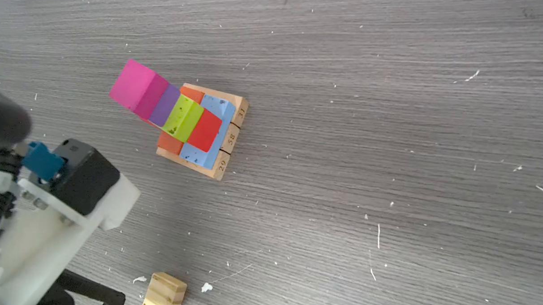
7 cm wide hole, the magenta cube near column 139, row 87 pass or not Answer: yes
